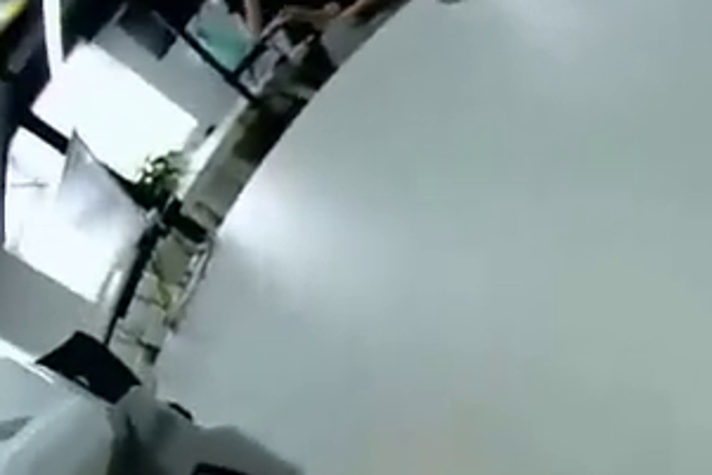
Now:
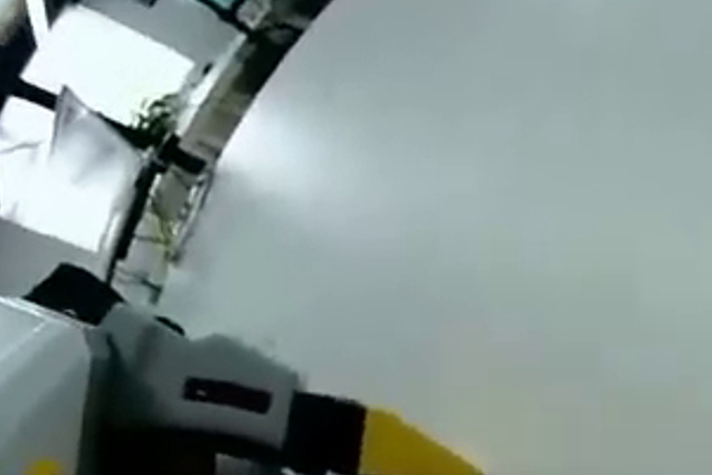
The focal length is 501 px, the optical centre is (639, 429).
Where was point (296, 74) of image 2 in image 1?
[296, 148]
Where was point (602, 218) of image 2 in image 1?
[573, 320]
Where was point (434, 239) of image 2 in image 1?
[420, 333]
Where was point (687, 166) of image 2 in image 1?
[652, 269]
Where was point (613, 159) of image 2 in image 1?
[585, 262]
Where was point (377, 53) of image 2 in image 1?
[372, 137]
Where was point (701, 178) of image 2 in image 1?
[665, 281]
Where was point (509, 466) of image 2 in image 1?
out of view
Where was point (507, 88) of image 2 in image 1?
[490, 186]
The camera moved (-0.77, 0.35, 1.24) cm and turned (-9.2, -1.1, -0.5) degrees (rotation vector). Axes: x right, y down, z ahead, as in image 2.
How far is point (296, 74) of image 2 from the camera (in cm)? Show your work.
Same point in image 1: (296, 148)
Lens distortion: too large to triangulate
Depth ≈ 38.1 cm
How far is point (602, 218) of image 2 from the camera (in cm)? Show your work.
Same point in image 1: (573, 320)
Lens distortion: too large to triangulate
Depth ≈ 16.6 cm
